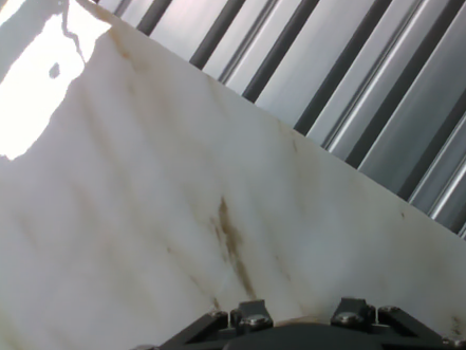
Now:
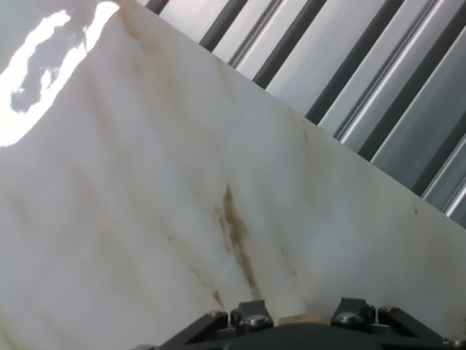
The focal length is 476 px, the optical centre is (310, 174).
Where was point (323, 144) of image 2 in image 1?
[312, 154]
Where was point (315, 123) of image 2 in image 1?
[303, 133]
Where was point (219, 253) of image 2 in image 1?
[215, 261]
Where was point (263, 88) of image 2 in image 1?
[253, 102]
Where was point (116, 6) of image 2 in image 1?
[108, 25]
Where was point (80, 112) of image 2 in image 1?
[77, 131]
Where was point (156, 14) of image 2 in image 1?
[147, 35]
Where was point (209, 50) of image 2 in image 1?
[201, 66]
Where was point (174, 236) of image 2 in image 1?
[172, 247]
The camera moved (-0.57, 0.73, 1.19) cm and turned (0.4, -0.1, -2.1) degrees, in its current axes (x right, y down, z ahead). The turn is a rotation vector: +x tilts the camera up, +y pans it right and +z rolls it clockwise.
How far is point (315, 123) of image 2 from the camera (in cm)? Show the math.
Same point in image 1: (303, 133)
Lens distortion: small
With the camera's turn undone = (303, 133) rotated by (-0.4, 0.1, 2.1) degrees = (305, 136)
Shift in y = 136 - 123 = 13 px
Pixels from centre = 136 - 174 = -38 px
Depth = (focal length * move down - pixels from centre * move ahead) / shift = (476 * 0.73 - (-38) * 1.19) / 13 = (347.48 - (-45.22)) / 13 = 392.7 / 13 = 30.2 cm
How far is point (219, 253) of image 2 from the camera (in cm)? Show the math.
Same point in image 1: (215, 261)
Lens distortion: small
With the camera's turn undone = (215, 261) rotated by (-0.4, 0.1, 2.1) degrees = (213, 261)
Shift in y = 261 - 253 = 8 px, too small to triangulate
Estimated depth ~ 29.1 cm
